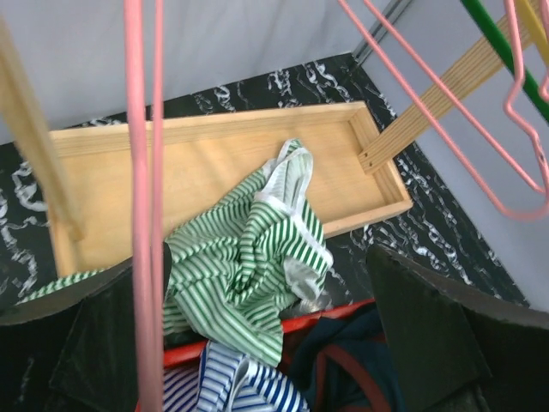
**Report fingertip-to-blue-and-white striped garment at 232,382 range.
[A] 279 mm
[B] 176 mm**
A

**Q: lateral offset of the navy garment at 341,368 from the end effector's fingertips.
[A] left by 80 mm
[B] right by 80 mm**
B

**how much further does the gripper need to advance to be level with the navy garment at 341,368
[A] 19 mm
[B] 8 mm
[C] 30 mm
[D] 13 mm**
C

